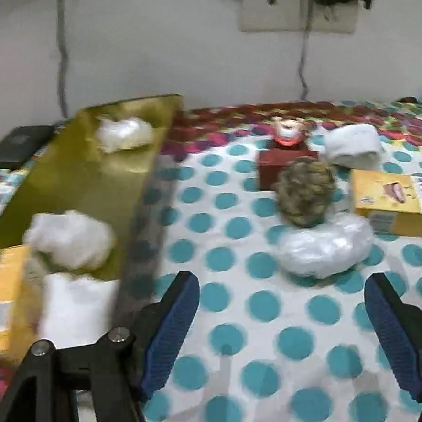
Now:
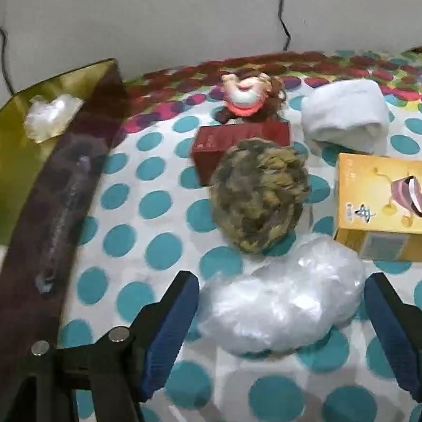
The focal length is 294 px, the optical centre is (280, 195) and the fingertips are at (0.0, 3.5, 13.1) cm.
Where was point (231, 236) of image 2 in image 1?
[289, 215]
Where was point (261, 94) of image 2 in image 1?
[299, 131]
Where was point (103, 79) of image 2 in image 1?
[175, 109]
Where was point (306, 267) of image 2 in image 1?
[341, 225]
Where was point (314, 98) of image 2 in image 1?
[332, 136]
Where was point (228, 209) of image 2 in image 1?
[291, 194]
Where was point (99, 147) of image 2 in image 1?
[168, 161]
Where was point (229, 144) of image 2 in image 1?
[283, 161]
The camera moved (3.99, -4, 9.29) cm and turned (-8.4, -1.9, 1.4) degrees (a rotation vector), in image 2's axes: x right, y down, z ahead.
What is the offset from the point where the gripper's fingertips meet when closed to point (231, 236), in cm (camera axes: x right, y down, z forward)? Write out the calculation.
Match in image 1: (289, 215)
Lens distortion: small
With the camera's turn undone = (289, 215) rotated by (8.4, 1.9, -1.4) degrees = (299, 171)
Shift in x = 299 - 231 = 68 px
Pixels from centre = 299 - 280 = 19 px
Depth = (focal length · move right - pixels from centre · move ahead) / shift = (294 · 3.99 - 19 · 9.29) / 68 = (1173.06 - 176.51) / 68 = 996.55 / 68 = 14.7 cm
Right of the camera = (x - centre x) · depth / focal length = (231 - 280) · 14.7 / 294 = -2.4 cm
Down from the camera = (y - centre y) · depth / focal length = (236 - 195) · 14.7 / 294 = 2.0 cm
From the fingertips = (right, down, depth) - fingertips = (-2.4, 2.0, 14.7) - (0.0, 3.5, 13.1) = (-2.4, -1.5, 1.6) cm
Is that point where the fingertips would close? no
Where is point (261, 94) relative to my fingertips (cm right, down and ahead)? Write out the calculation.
Match in image 1: (299, 131)
Lens distortion: small
With the camera's turn undone = (299, 131) rotated by (8.4, 1.9, -1.4) degrees = (308, 83)
Shift in x = 308 - 261 = 47 px
Pixels from centre = 308 - 280 = 28 px
Depth = (focal length · move right - pixels from centre · move ahead) / shift = (294 · 3.99 - 28 · 9.29) / 47 = (1173.06 - 260.12) / 47 = 912.94 / 47 = 19.4 cm
Right of the camera ≈ -1.3 cm
Down from the camera ≈ -7.0 cm
From the fingertips = (right, down, depth) - fingertips = (-1.3, -7.0, 19.4) - (0.0, 3.5, 13.1) = (-1.3, -10.5, 6.3) cm
Is that point where the fingertips would close? no
